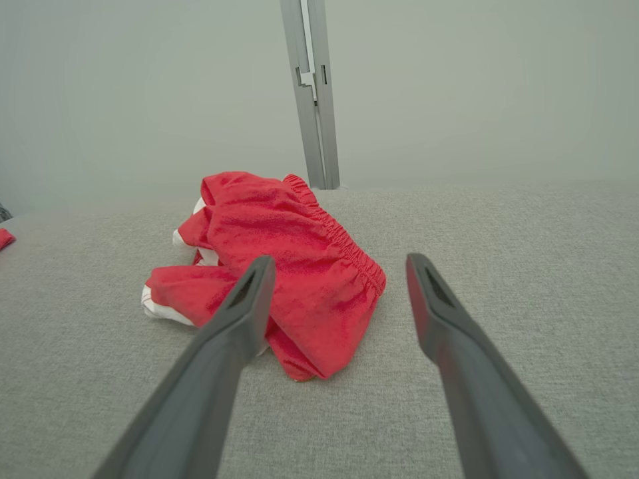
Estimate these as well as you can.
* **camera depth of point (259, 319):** 9.1 centimeters.
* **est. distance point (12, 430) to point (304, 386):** 20.0 centimeters.
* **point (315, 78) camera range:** 66.4 centimeters.
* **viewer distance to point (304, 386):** 21.3 centimeters.
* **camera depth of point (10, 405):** 23.0 centimeters.
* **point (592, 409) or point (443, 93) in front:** Point (592, 409).
